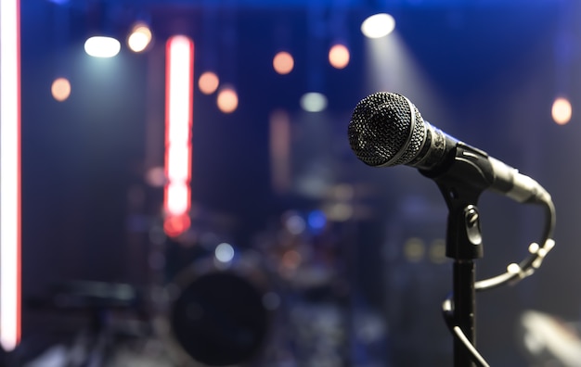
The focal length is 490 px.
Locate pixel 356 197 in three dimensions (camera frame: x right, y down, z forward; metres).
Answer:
(0.40, 0.09, 2.93)

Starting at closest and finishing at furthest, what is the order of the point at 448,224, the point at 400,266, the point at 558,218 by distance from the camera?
the point at 448,224
the point at 558,218
the point at 400,266

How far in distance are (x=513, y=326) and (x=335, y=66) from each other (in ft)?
5.65

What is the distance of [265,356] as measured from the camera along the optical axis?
2.77 meters

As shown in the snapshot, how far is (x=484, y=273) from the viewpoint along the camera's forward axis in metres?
2.52

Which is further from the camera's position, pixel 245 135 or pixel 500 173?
pixel 245 135

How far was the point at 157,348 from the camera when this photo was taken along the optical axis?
2867 mm

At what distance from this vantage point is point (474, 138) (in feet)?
8.41

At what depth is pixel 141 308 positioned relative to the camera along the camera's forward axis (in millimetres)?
2875

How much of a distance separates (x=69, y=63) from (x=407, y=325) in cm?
247

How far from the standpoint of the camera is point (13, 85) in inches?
103

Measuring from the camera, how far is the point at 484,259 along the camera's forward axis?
8.34 feet

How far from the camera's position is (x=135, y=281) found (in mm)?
3006

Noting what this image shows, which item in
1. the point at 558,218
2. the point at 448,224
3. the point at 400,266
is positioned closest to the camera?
the point at 448,224

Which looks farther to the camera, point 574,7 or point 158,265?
point 158,265

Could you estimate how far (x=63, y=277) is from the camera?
2.91 metres

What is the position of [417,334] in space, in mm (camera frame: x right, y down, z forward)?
(730, 869, 2795)

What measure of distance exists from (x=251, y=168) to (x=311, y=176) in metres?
0.40

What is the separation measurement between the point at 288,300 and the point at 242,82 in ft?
4.42

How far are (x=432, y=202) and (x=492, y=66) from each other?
805mm

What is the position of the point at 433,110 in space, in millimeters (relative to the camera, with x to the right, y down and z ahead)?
(782, -398, 2648)

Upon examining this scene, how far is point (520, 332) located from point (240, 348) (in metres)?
1.52

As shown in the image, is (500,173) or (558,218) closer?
(500,173)
